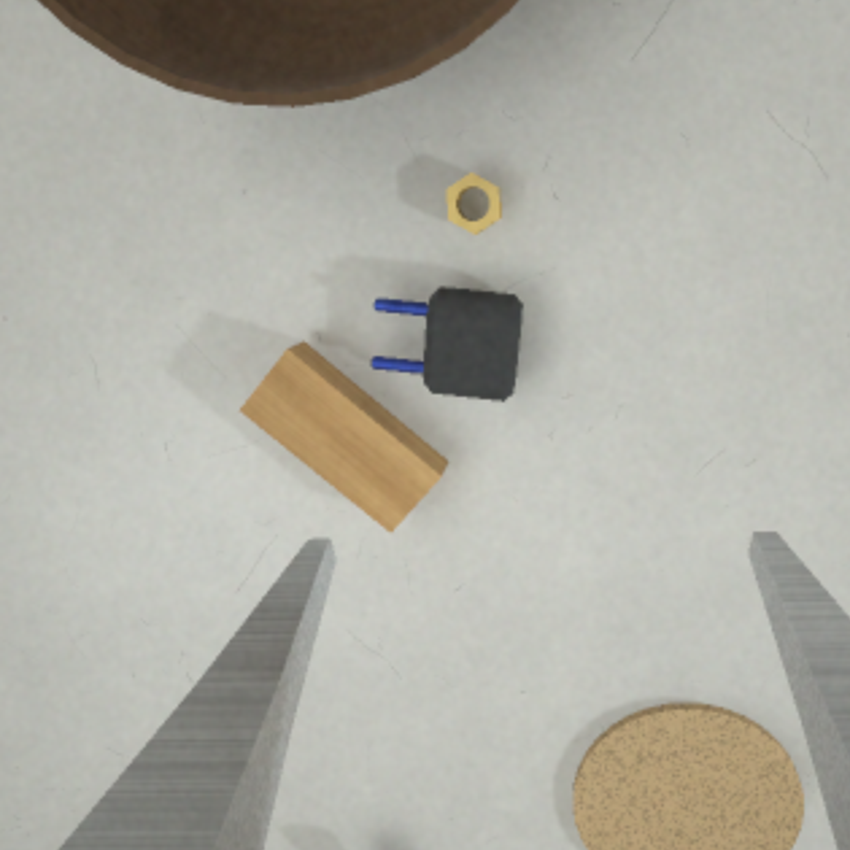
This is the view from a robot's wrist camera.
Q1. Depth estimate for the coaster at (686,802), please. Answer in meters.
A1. about 0.275 meters

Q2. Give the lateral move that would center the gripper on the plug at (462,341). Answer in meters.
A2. 0.022 meters left

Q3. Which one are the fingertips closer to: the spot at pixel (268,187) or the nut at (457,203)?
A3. the nut at (457,203)

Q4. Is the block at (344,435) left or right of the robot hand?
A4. left

